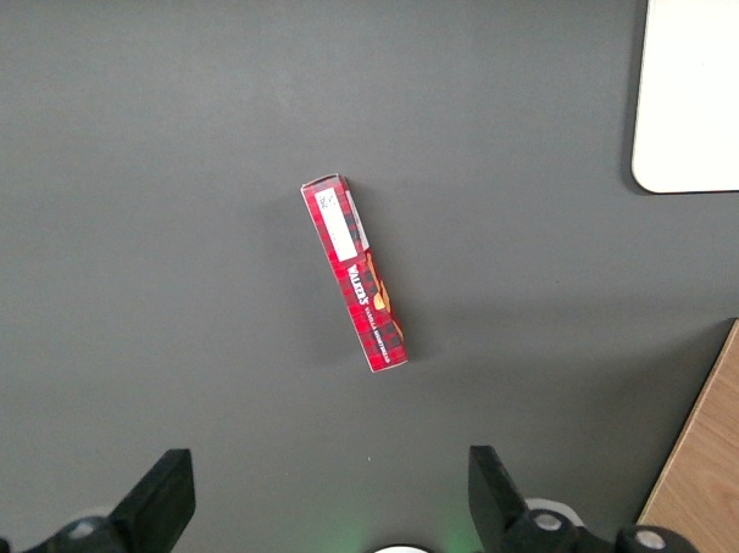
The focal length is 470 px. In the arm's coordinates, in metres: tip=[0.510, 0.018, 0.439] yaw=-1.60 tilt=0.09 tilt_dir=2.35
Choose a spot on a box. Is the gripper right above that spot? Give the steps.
Box: at (354, 273)
Spot straight below the gripper: (368, 274)
Gap right in the picture: about -0.015 m
Gap up in the picture: about 0.001 m
Picture right, in the arm's axes = (cos(yaw), sin(yaw)) = (cos(-1.60), sin(-1.60)) = (-0.029, -1.000)
Picture up, in the arm's axes = (-sin(yaw), cos(yaw)) = (1.000, -0.029)
Move = gap right * picture right + gap up * picture up = -0.015 * (-0.029, -1.000) + 0.001 * (1.000, -0.029) = (0.001, 0.015) m
Target = tip + move = (0.510, 0.018) + (0.001, 0.015) = (0.511, 0.033) m
Distance to move = sqrt(0.001^2 + 0.015^2) = 0.015 m
Lined up (within 0.02 m)? 0.015 < 0.02, so yes
